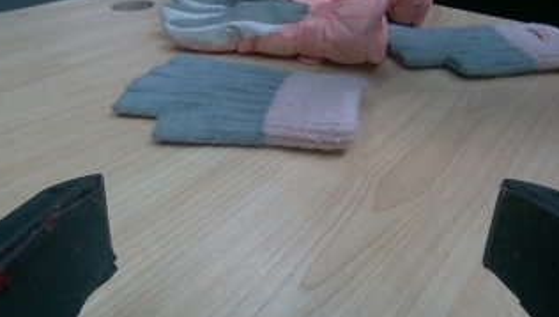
How far does the pink glove near (312, 18) sit from the point at (156, 57) (centimetres)? No need to be exact. Return JSON. Answer: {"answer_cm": 14}
What's the as-the-crow-flies distance from the point at (91, 2) to the knitted glove near (241, 103) (centimetres)? No need to be exact. Return JSON. Answer: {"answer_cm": 34}
Is the separation between the knitted glove near (241, 103) and the camera under 51 centimeters? Return JSON. Answer: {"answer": true}
